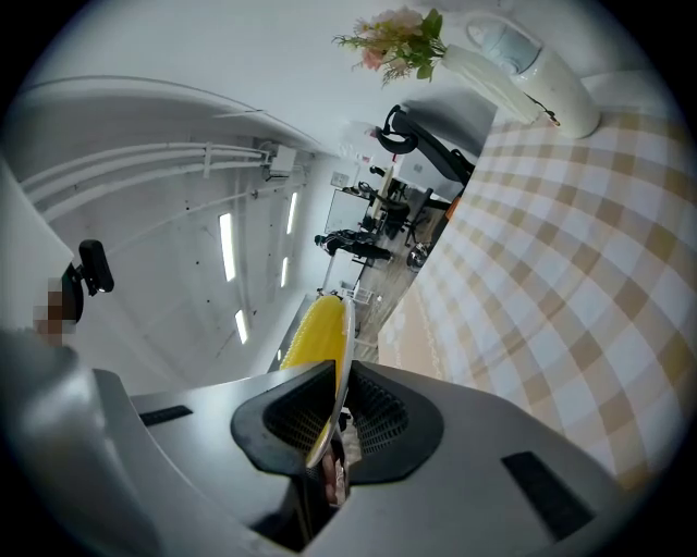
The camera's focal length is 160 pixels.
> For this image, determine the depth of the point at column 280, row 288. No need to be exact.
Maybe 12 feet.
> Can you estimate how far the point at column 249, row 203 is from the point at column 334, row 260? No need to be exact.
That's roughly 6 feet.
> Depth to the point at column 237, row 234, please. No need to be exact.
Looks like 7 feet.
> From the camera, how far is the point at column 249, row 203? No need to be exact.
Roughly 7 feet.
> How far off is the point at column 334, row 260 from whoever took this picture? No need to be exact.
The point at column 334, row 260 sits about 11 feet away.
> Looking at this photo, would you say the point at column 316, row 169 is nearer to the camera than the point at column 300, row 417? (Y/N)
N.
> depth from camera for the point at column 364, row 219
No need to be exact.
Estimated at 8 feet.
